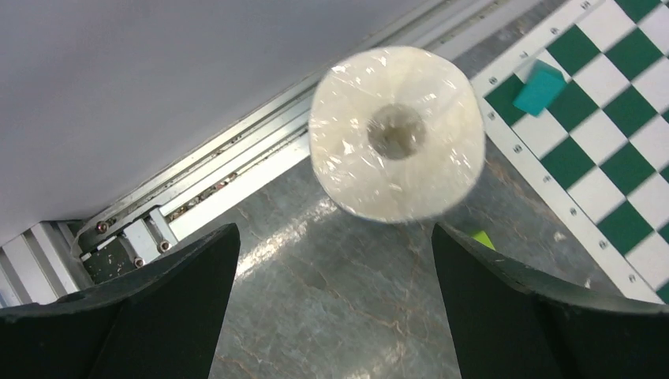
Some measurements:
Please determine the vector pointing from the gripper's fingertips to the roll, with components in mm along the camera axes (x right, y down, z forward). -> (37, -51, 55)
